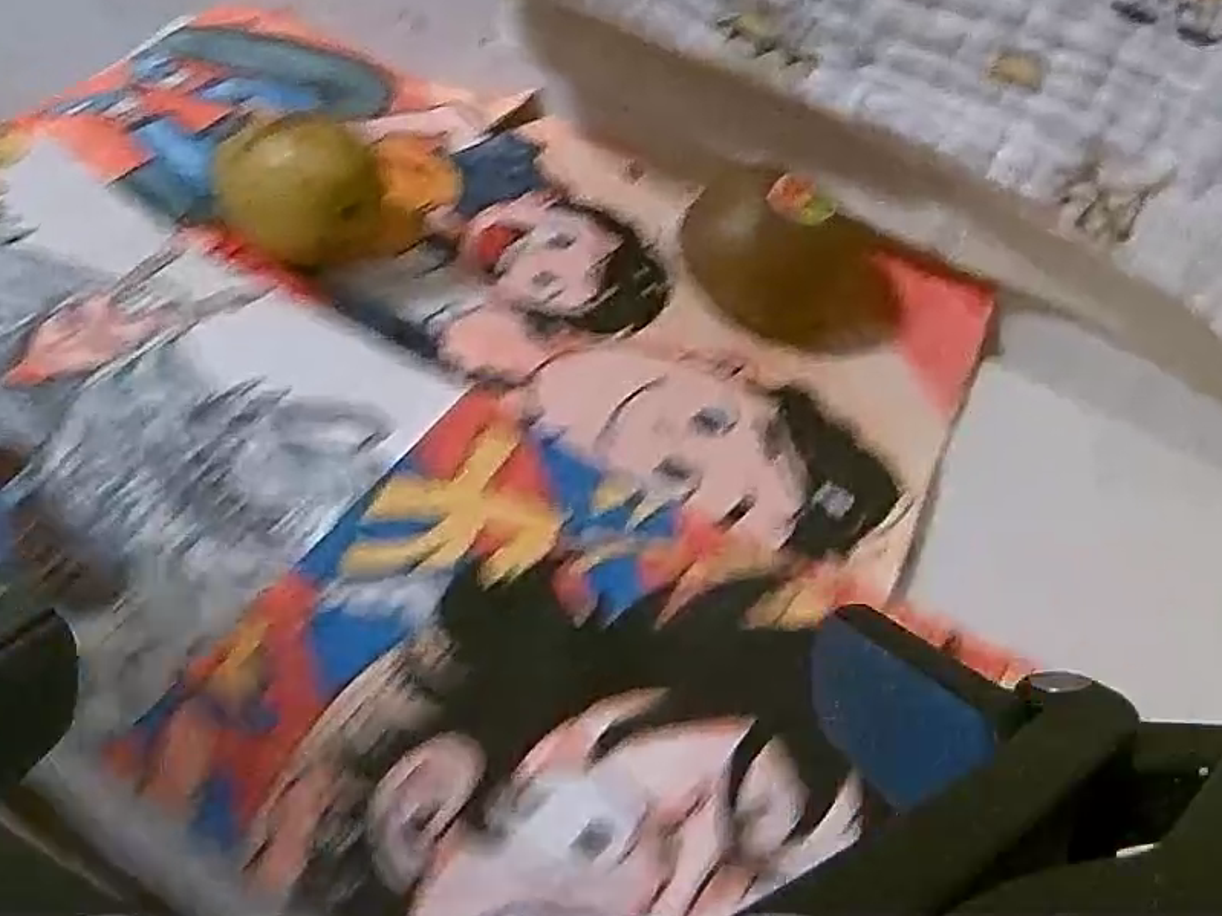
**Question:** need width of the brown fruit at (774,248)
[m]
**Answer:** 0.052

**Question:** what is distance of the brown fruit at (774,248) to the camera
[m]
**Answer:** 0.373

**Question:** How far off is the yellow-green fruit at (303,190) from whoever took this picture, in m?
**Answer:** 0.361

